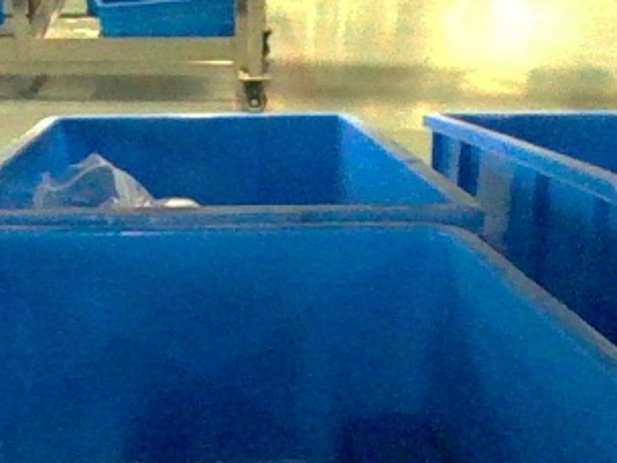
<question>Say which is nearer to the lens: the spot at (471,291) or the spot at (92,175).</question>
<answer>The spot at (471,291)</answer>
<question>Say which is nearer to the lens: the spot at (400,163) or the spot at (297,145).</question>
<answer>The spot at (400,163)</answer>
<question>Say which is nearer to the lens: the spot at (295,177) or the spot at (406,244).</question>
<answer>The spot at (406,244)</answer>
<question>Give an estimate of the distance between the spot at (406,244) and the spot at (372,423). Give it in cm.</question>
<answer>11 centimeters</answer>
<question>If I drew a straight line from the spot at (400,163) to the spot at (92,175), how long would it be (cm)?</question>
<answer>26 centimeters</answer>
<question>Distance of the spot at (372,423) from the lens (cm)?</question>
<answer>49 centimeters</answer>
